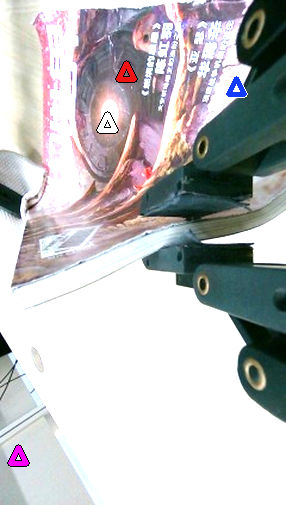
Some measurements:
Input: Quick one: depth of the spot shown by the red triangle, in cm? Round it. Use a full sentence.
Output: Looking through the camera, the spot shown by the red triangle is about 19 centimeters away.
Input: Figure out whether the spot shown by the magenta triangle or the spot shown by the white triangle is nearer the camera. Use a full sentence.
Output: Of the spot shown by the white triangle and the spot shown by the magenta triangle, the camera is closer to the spot shown by the white triangle.
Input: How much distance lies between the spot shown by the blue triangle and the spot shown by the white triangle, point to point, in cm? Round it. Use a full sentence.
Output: Taking depth into account, the spot shown by the blue triangle and the spot shown by the white triangle are 11 centimeters apart.
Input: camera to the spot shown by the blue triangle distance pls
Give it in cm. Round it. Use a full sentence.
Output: The depth of the spot shown by the blue triangle is 14 centimeters.
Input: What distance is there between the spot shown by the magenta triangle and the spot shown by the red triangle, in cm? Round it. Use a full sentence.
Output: The spot shown by the red triangle lies at a distance from the spot shown by the magenta triangle of about 170 centimeters.
